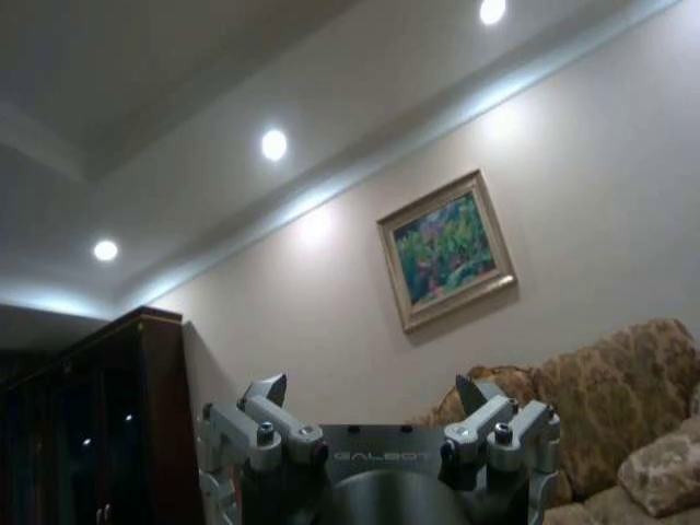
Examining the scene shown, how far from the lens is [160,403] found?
2.63m

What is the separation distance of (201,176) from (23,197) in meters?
1.02

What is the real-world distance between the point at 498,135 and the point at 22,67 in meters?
2.79

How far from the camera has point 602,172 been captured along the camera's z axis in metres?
2.32

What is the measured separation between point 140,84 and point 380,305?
1805 millimetres

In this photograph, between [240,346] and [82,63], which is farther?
[240,346]

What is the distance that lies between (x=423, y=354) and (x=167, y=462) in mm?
1929

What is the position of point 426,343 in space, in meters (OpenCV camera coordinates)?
(0.510, 0.391, 2.464)

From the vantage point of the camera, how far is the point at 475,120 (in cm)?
262.9

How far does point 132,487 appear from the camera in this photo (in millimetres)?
2475

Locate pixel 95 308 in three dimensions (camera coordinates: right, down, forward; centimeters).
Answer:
(-226.9, 26.7, 312.3)

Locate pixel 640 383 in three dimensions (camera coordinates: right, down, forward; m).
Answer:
(1.455, 0.435, 1.777)

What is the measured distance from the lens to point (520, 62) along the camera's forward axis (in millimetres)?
2576

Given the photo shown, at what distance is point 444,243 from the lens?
8.349ft

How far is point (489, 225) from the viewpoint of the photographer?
2.46m

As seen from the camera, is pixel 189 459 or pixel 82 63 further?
pixel 189 459

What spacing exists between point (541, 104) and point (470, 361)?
145.8cm

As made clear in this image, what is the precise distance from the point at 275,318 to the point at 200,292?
759 millimetres

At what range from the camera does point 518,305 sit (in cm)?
233.4

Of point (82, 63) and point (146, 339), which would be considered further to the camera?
point (146, 339)

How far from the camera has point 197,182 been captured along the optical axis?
2576mm
